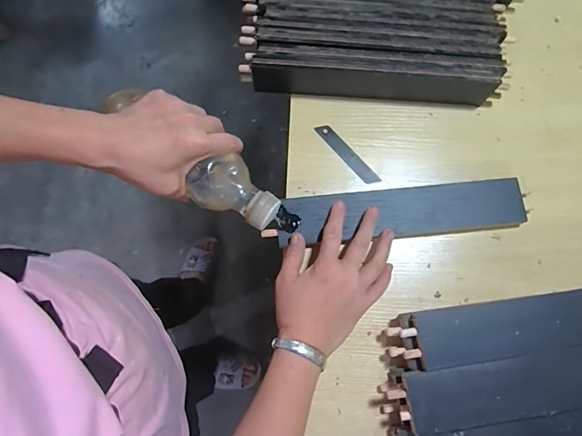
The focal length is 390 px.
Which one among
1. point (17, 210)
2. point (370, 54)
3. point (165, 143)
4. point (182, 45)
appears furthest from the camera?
point (182, 45)

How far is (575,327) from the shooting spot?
1.284 feet

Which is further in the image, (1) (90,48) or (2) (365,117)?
(1) (90,48)

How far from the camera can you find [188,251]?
4.232ft

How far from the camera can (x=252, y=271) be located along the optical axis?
1.345m

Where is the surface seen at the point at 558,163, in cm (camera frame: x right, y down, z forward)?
(33.6, -6.8, 48.6)

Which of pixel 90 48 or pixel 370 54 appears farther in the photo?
pixel 90 48

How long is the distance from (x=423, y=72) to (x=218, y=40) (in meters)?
1.273

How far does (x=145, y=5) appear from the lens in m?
1.569

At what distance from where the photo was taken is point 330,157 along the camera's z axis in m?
0.480

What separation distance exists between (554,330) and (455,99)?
285 millimetres

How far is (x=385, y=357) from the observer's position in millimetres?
427

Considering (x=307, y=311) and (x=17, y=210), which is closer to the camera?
(x=307, y=311)

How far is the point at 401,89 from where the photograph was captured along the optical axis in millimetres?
474

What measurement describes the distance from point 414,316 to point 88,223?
120.3cm

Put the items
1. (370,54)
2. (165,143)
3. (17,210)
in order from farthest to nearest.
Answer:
(17,210), (370,54), (165,143)

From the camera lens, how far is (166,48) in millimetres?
1564

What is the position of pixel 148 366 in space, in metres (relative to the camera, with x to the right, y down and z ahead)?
(-0.137, 0.144, 0.382)

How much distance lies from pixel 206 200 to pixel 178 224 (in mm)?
976

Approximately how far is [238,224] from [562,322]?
1.075 meters

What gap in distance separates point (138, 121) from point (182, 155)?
49mm

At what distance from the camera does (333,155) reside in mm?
481

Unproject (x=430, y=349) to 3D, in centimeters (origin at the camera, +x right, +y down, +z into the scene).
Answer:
(13.9, 13.1, 38.9)
